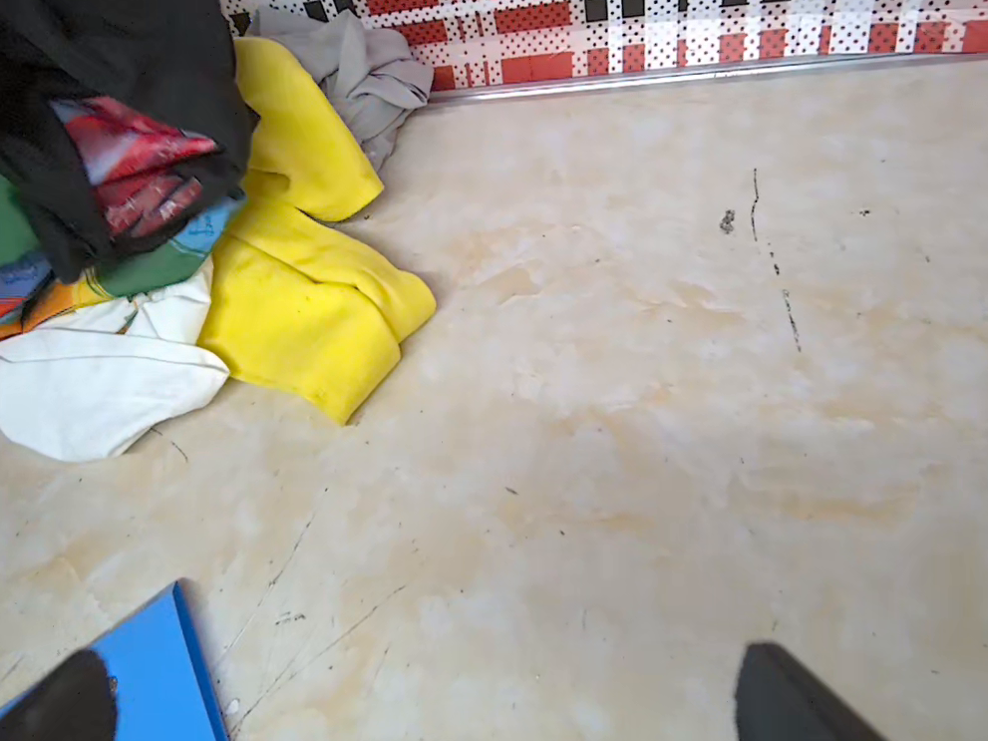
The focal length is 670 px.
To center on the yellow cloth located at (317, 313), the arm must translate left.
For alignment with the white cloth located at (78, 384), the direction of travel is left.
The Euclidean distance from the gripper fingertips to the black garment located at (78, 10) is 36 cm.
Looking down the gripper's axis, the fingertips are behind the white cloth located at (78, 384) by 31 cm.
